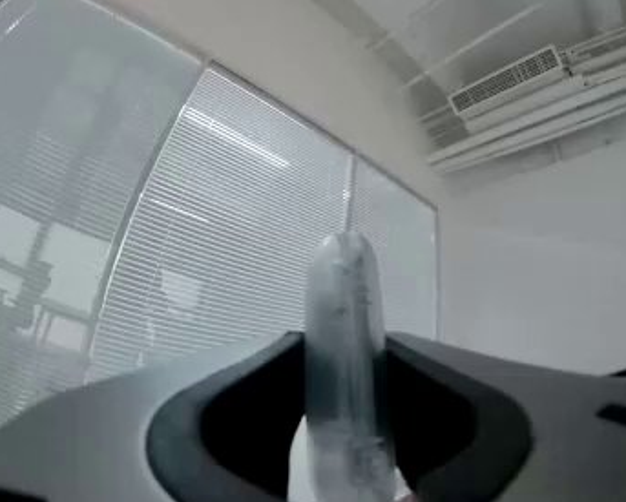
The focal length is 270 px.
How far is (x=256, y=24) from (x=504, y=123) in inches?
71.81

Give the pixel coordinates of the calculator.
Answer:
[342, 366]

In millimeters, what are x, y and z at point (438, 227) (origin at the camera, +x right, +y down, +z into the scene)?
(1042, -177, 2144)

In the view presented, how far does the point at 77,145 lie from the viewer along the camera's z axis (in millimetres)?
765

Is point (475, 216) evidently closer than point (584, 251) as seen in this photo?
No

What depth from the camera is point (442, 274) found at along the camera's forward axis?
209.7 centimetres

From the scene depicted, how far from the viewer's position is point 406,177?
1.92 m

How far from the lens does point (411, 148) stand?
6.631 ft

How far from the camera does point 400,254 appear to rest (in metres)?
1.81

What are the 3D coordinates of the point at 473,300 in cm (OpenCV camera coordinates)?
(123.9, 41.7, 196.8)

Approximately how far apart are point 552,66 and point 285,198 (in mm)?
1811

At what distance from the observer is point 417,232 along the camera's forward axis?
1.97 meters

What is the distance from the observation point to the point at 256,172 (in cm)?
121.7

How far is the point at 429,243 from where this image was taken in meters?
2.06

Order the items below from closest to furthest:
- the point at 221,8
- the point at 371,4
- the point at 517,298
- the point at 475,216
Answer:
the point at 221,8 < the point at 371,4 < the point at 517,298 < the point at 475,216

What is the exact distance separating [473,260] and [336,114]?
1571 millimetres

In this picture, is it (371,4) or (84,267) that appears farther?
(371,4)

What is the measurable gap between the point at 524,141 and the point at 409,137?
0.90 metres
